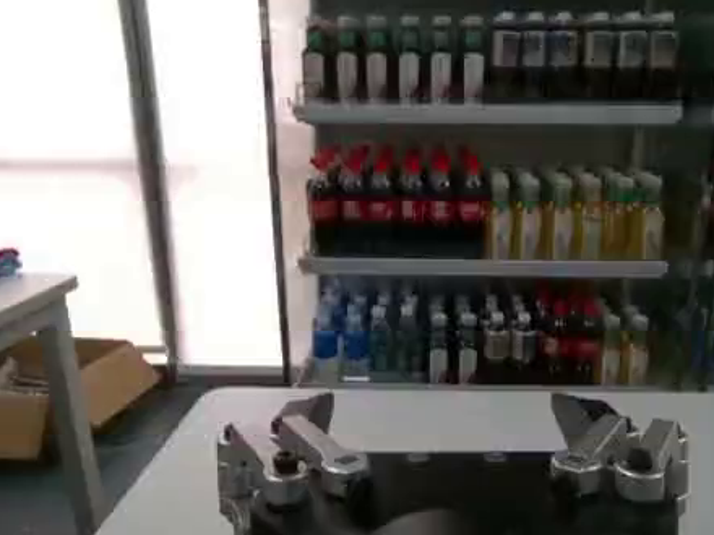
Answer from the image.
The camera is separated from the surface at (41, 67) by 6.3 ft.
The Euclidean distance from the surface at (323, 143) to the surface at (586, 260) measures 2.6 ft.
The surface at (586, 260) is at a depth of 4.0 ft.
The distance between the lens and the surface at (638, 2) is 4.4 ft.
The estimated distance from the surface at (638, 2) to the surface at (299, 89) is 3.1 ft.
